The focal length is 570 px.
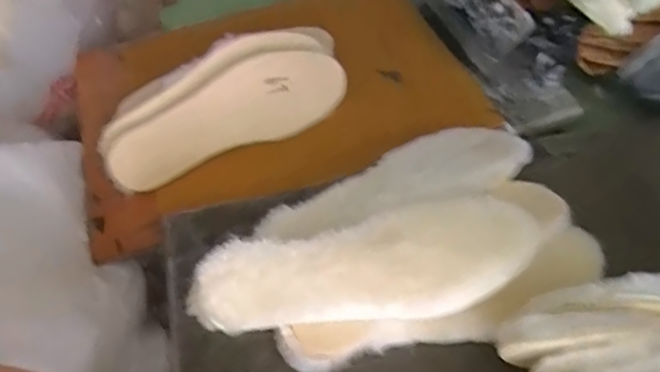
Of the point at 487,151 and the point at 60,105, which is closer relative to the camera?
the point at 487,151

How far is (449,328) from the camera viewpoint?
0.49 meters

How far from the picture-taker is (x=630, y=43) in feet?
2.22

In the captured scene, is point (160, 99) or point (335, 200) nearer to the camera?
point (335, 200)

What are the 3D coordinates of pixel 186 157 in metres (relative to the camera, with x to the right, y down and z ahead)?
(-0.163, -0.032, 0.645)

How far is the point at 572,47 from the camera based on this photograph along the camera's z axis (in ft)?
2.10

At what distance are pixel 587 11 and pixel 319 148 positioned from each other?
1.069ft

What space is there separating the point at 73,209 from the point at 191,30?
346 mm

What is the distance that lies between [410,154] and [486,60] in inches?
7.80

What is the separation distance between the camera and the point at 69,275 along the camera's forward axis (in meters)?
0.53

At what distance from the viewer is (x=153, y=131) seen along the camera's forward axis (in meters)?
0.62

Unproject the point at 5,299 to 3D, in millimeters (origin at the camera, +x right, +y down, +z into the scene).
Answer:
(-269, 95, 470)

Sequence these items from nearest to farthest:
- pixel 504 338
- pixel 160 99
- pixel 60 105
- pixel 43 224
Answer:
1. pixel 504 338
2. pixel 43 224
3. pixel 160 99
4. pixel 60 105

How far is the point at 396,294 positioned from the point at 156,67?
53.2cm

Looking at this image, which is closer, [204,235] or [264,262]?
[264,262]

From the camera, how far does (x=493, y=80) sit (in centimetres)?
69.6

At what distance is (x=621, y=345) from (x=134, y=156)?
0.50 m

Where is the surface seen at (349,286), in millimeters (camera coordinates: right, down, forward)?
(16, 83, 470)

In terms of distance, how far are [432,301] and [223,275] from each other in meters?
0.17

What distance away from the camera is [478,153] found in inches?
21.77

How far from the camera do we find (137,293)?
61.1 cm

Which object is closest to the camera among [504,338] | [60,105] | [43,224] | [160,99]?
[504,338]

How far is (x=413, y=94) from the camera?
2.311 ft
